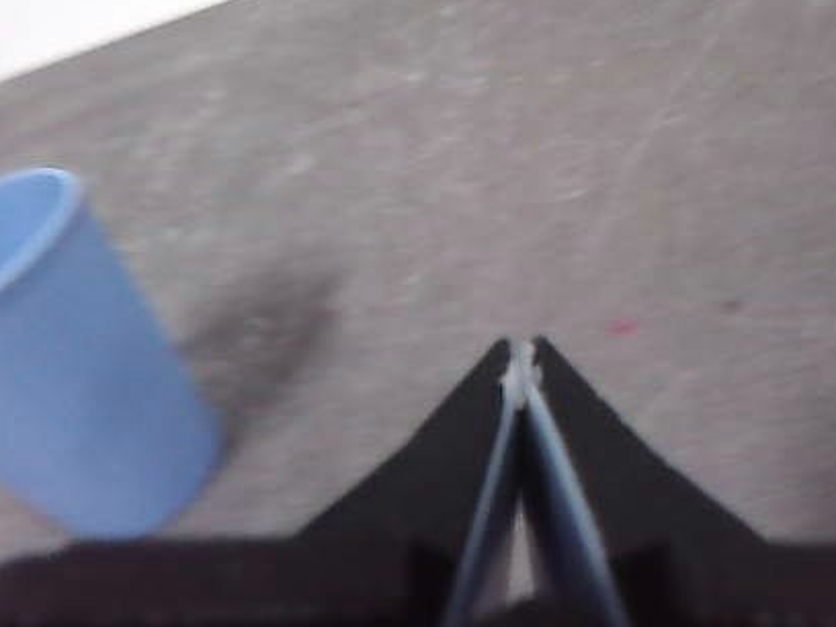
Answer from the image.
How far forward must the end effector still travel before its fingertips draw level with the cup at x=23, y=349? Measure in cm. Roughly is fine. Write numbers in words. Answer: eleven centimetres
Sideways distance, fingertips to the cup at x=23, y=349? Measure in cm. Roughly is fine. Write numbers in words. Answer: left: fourteen centimetres
